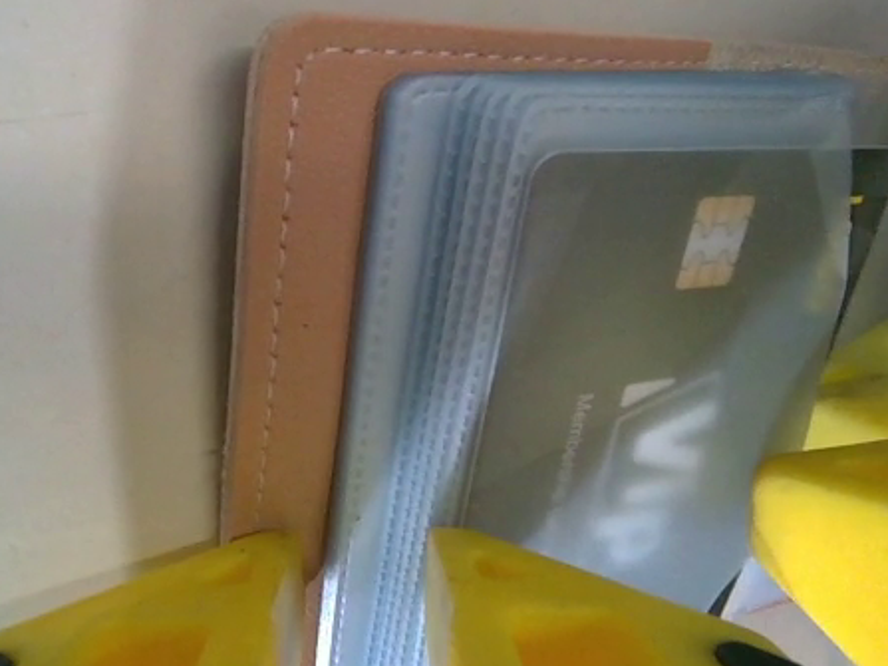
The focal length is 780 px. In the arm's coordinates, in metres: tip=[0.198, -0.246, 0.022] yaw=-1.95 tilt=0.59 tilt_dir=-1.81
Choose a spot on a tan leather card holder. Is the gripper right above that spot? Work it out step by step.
Tan leather card holder: at (289, 299)
Spot straight below the gripper: (361, 568)
Error right in the image ≈ -0.008 m
Error up in the image ≈ 0.037 m
Image right, in the arm's axes = (cos(yaw), sin(yaw)) = (cos(-1.95), sin(-1.95)) = (-0.370, -0.929)
Image up, in the arm's axes = (-sin(yaw), cos(yaw)) = (0.929, -0.370)
Move = error right × image right + error up × image up = -0.008 × (-0.370, -0.929) + 0.037 × (0.929, -0.370) = (0.037, -0.006) m
New position = tip + move = (0.198, -0.246) + (0.037, -0.006) = (0.235, -0.252) m
Distance to move = √(0.037² + (-0.006)²) = 0.037 m
Lined up (within 0.02 m)? 0.037 ≥ 0.02, so no
